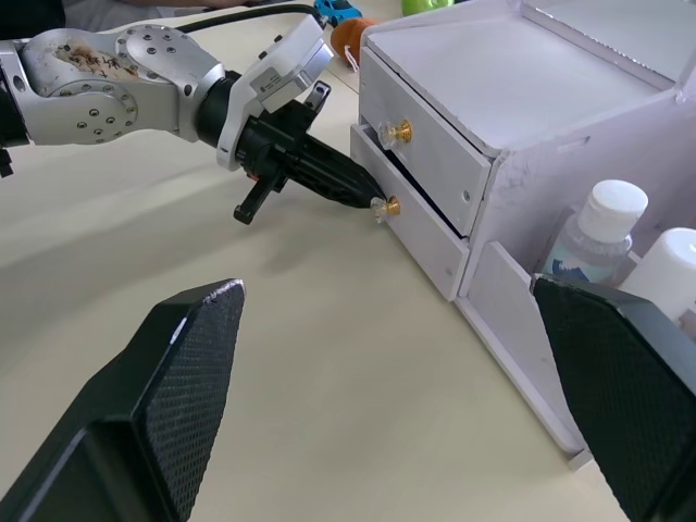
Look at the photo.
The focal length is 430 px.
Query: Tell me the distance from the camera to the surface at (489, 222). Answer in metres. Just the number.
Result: 0.226
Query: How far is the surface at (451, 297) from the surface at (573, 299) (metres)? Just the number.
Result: 0.177
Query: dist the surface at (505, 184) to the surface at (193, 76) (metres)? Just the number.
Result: 0.201
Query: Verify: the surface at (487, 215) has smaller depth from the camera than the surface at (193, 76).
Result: yes
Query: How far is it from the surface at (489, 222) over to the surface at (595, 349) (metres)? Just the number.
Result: 0.155
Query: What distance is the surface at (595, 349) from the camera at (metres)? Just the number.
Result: 0.077
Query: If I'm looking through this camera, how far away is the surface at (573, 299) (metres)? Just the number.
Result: 0.086
